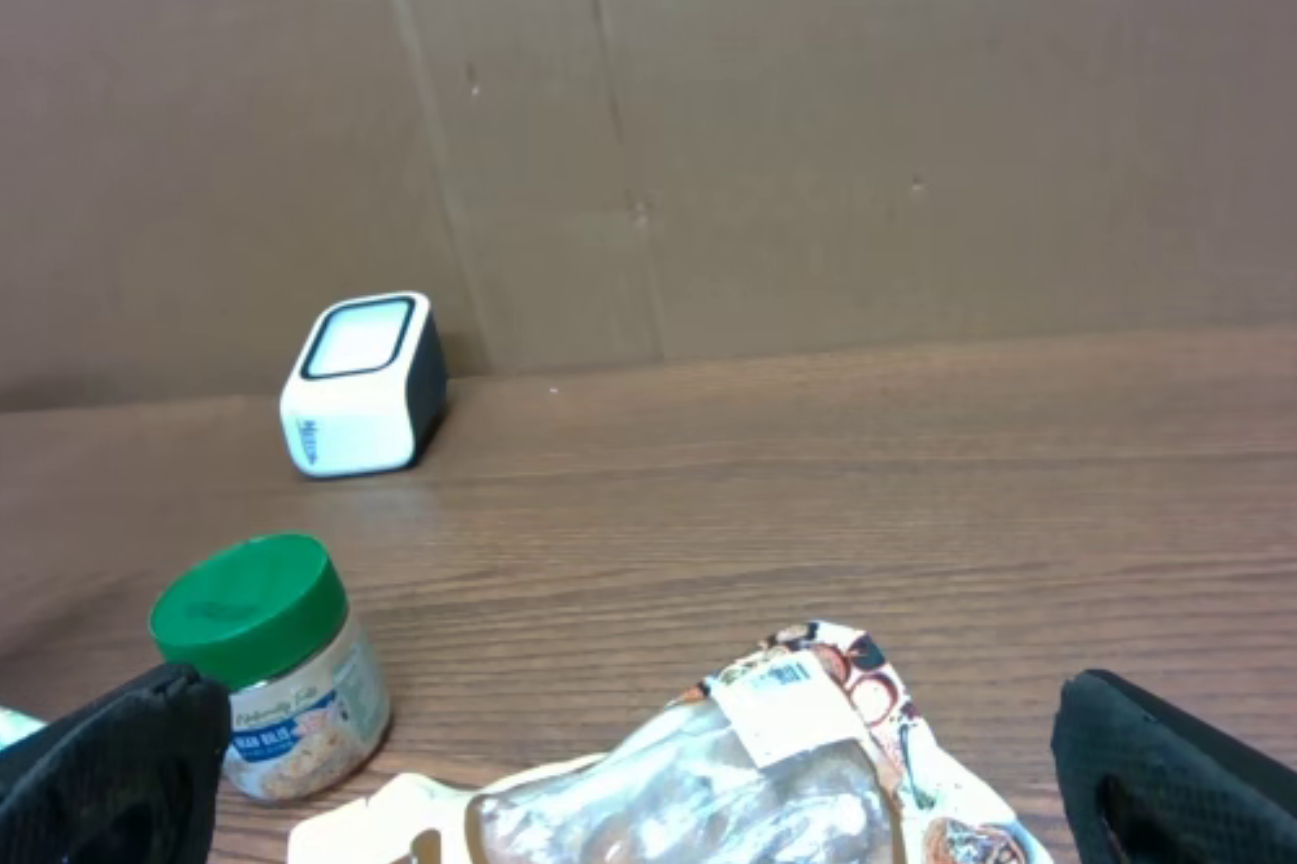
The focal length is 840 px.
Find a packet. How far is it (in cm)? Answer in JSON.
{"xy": [787, 771], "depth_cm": 26.1}
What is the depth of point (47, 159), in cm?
70.3
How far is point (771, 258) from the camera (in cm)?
59.8
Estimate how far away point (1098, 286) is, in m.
0.557
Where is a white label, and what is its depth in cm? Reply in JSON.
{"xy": [787, 707], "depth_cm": 28.4}
